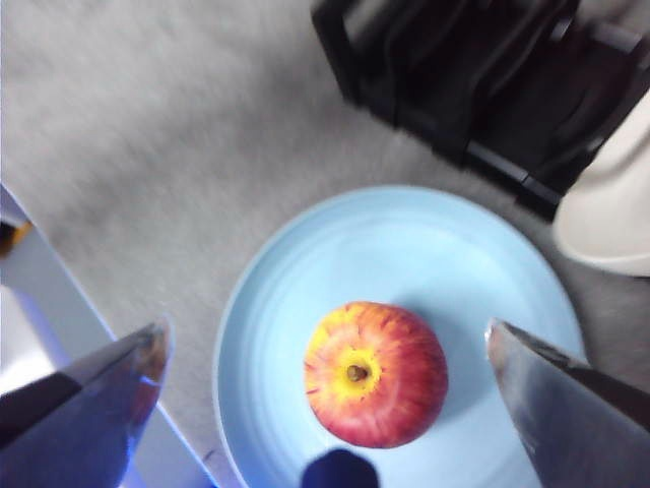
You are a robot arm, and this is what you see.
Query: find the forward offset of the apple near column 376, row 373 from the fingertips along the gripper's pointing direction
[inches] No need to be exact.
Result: About 2 in.
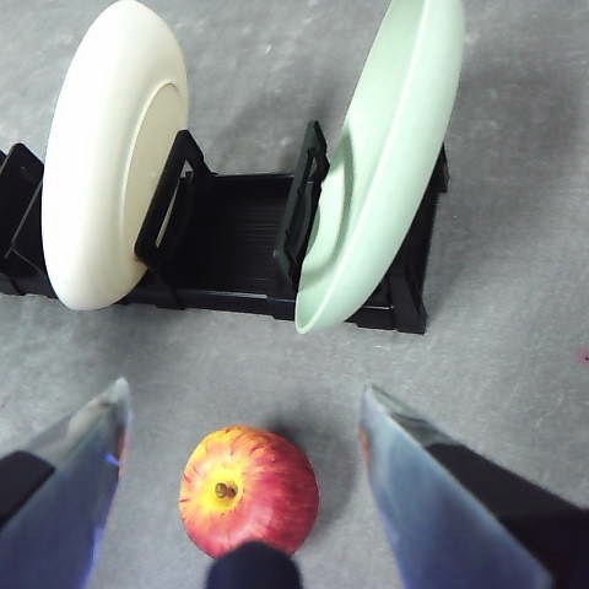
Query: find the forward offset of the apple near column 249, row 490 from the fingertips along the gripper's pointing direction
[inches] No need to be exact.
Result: About 4 in.
